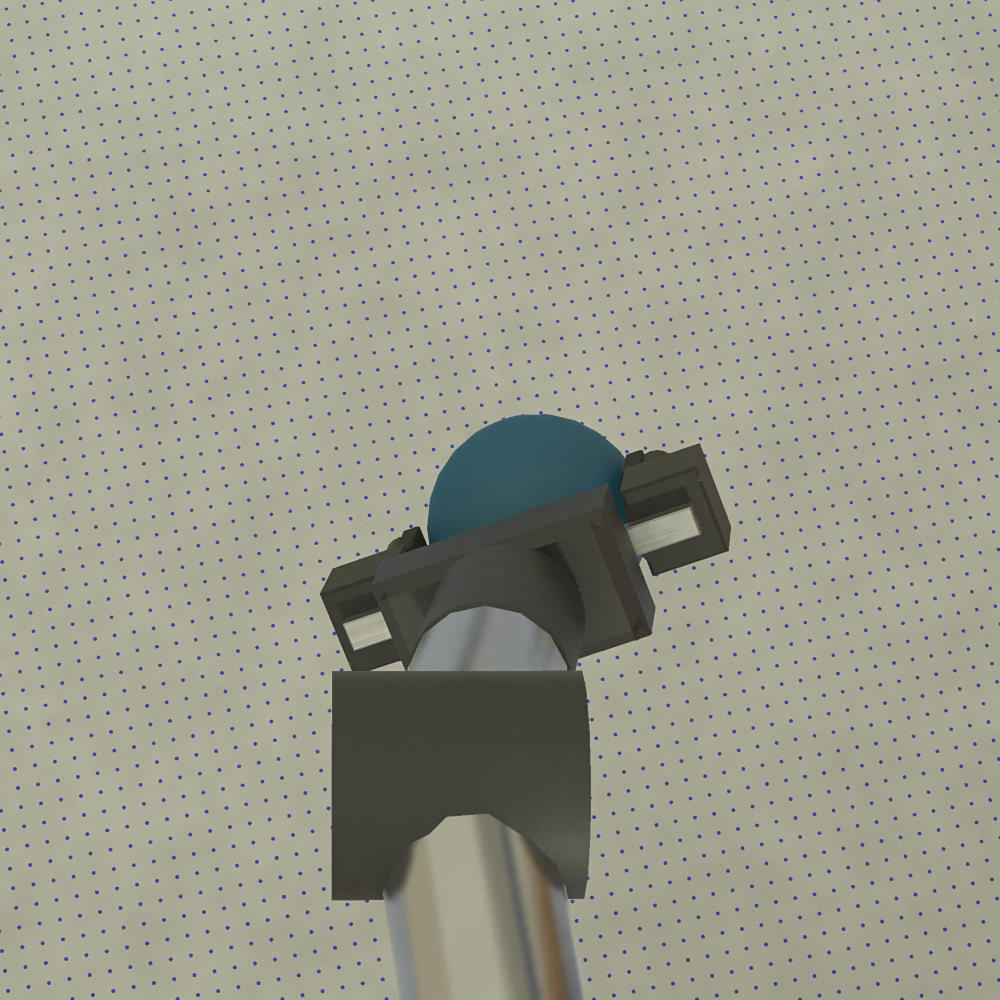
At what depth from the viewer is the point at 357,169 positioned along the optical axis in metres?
1.971

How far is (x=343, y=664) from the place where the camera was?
6.067 feet

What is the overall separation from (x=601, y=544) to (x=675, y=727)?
1.045m

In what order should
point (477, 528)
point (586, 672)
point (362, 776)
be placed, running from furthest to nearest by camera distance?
point (586, 672)
point (477, 528)
point (362, 776)

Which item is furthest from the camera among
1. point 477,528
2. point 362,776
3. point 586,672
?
point 586,672

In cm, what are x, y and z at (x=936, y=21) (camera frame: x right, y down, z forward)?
(29.9, -32.8, 203.5)

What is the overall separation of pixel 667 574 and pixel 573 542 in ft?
3.524

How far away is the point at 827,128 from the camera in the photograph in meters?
2.001

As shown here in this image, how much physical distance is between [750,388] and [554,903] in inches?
50.26

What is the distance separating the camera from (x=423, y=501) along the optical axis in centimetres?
189.0

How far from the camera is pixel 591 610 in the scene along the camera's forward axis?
81.7cm

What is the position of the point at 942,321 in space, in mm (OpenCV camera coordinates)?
(291, -117, 1955)

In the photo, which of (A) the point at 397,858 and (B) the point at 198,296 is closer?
(A) the point at 397,858

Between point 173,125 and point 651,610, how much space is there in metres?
1.204

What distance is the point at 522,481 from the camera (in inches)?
34.25

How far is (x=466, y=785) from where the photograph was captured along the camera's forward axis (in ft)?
2.213

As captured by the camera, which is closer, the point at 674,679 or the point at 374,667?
the point at 374,667

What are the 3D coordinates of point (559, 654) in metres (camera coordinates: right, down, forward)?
(0.015, 0.040, 0.763)

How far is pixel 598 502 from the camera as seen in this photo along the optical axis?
818 mm

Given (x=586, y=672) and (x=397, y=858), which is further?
(x=586, y=672)

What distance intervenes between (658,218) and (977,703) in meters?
0.385

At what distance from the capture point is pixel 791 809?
1.832 metres

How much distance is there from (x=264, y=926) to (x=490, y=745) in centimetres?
113.7
